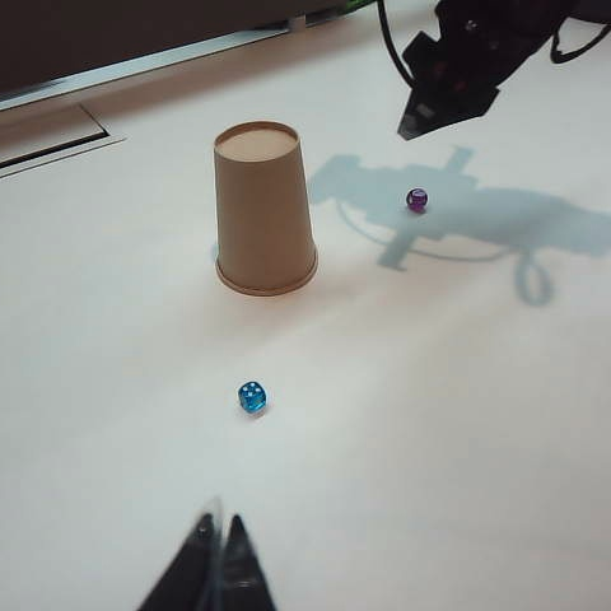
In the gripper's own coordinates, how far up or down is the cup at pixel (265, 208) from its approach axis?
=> 3.7 centimetres down
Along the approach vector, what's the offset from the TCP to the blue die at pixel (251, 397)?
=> 18.3 centimetres
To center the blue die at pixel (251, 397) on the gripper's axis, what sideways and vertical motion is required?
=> 0.6 centimetres left; 11.4 centimetres down
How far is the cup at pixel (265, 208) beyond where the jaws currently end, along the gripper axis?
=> 27.0 centimetres
